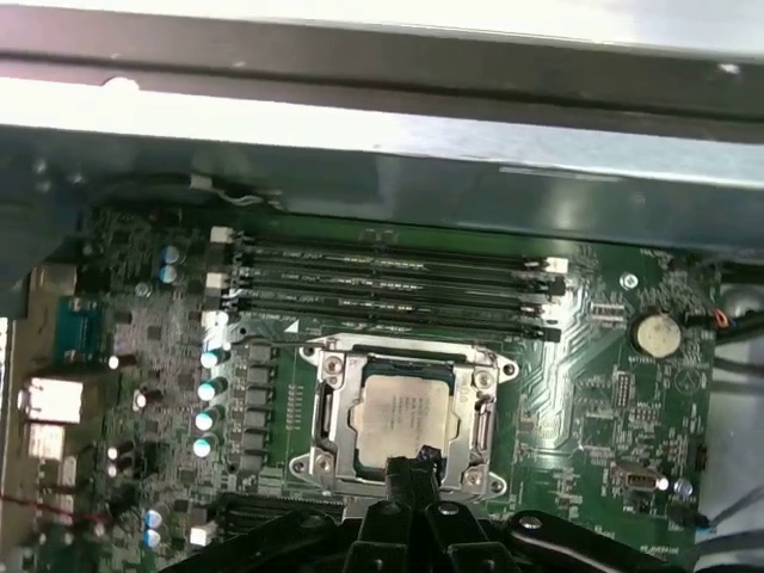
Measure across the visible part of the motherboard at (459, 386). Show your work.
Physical size: about 30.9 cm
Edges: (25, 390), (708, 384)
Size in pixels = sqrt((708 - 25)^2 + (390 - 384)^2) = 683 px
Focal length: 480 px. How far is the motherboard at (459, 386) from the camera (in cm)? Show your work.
Depth = focal length * physical size / size in pixels = 480 * 30.9 / 683 = 21.7 cm
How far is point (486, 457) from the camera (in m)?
0.221
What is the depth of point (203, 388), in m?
0.220
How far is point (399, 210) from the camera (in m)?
0.198
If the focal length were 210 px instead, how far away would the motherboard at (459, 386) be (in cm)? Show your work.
Depth = focal length * physical size / size in pixels = 210 * 30.9 / 683 = 9.5 cm
